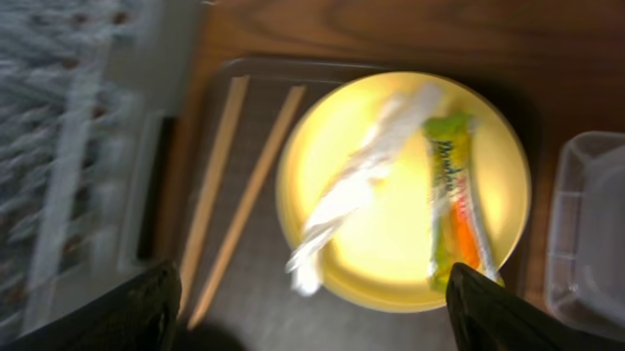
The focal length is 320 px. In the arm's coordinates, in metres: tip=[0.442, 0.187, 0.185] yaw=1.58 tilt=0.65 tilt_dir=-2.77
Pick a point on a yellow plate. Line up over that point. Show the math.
Yellow plate: at (376, 253)
Where the gripper would land: (367, 251)
Error right in the picture ≈ 0.008 m
Error up in the picture ≈ -0.002 m
Picture right, in the arm's axes = (cos(yaw), sin(yaw)) = (cos(1.58), sin(1.58)) = (-0.009, 1.000)
Picture up, in the arm's axes = (-sin(yaw), cos(yaw)) = (-1.000, -0.009)
Move = error right × picture right + error up × picture up = 0.008 × (-0.009, 1.000) + (-0.002) × (-1.000, -0.009) = (0.002, 0.008) m
New position = tip + move = (0.442, 0.187) + (0.002, 0.008) = (0.444, 0.195) m
Distance to move = √(0.002² + 0.008²) = 0.008 m
Lined up before moving (within 0.02 m)? 0.008 < 0.02, so yes
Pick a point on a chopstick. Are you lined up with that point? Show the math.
Chopstick: at (294, 97)
Where the gripper would land: (367, 251)
Error right in the picture ≈ -0.066 m
Error up in the picture ≈ 0.144 m
Picture right, in the arm's axes = (cos(yaw), sin(yaw)) = (cos(1.58), sin(1.58)) = (-0.009, 1.000)
Picture up, in the arm's axes = (-sin(yaw), cos(yaw)) = (-1.000, -0.009)
Move = error right × picture right + error up × picture up = -0.066 × (-0.009, 1.000) + 0.144 × (-1.000, -0.009) = (-0.143, -0.067) m
New position = tip + move = (0.442, 0.187) + (-0.143, -0.067) = (0.299, 0.120) m
Distance to move = √((-0.143)² + (-0.067)²) = 0.158 m
Lined up (within 0.02 m)? 0.158 ≥ 0.02, so no
